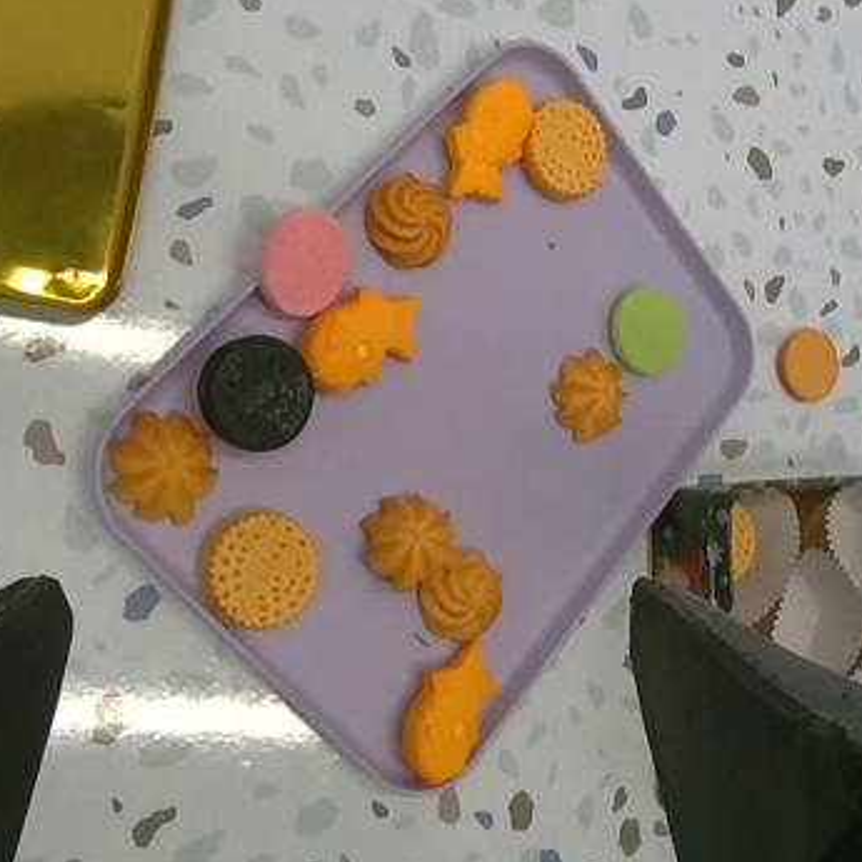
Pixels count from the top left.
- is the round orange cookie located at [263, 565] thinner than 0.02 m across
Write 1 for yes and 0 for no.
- 0
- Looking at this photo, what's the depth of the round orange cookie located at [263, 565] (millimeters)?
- The round orange cookie located at [263, 565] sits about 389 mm away.
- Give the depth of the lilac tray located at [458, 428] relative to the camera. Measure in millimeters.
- Roughly 444 mm.
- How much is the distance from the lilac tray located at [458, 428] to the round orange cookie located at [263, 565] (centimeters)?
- Looks like 11.3 cm.
